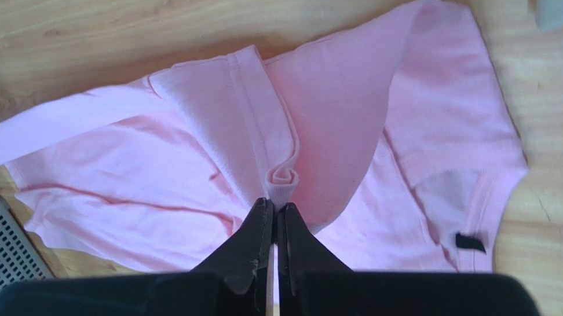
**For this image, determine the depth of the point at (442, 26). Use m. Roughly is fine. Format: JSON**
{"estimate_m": 0.21}

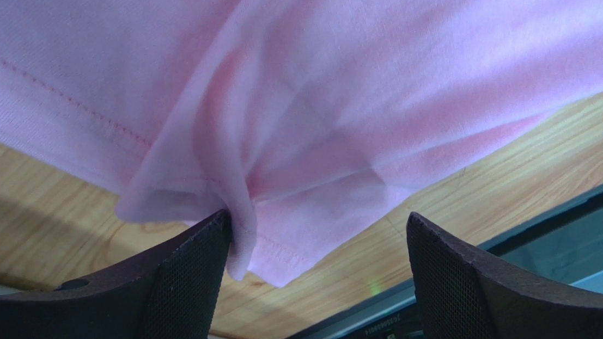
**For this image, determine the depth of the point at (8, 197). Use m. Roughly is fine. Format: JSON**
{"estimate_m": 0.13}

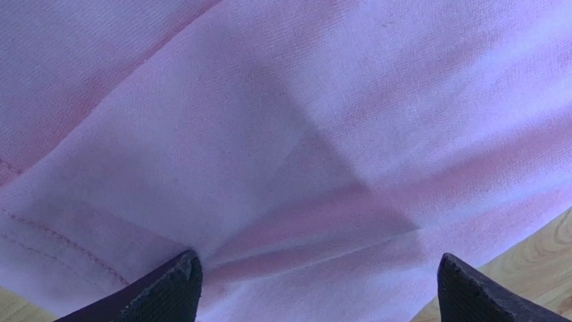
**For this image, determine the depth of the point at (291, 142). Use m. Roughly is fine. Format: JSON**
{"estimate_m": 0.13}

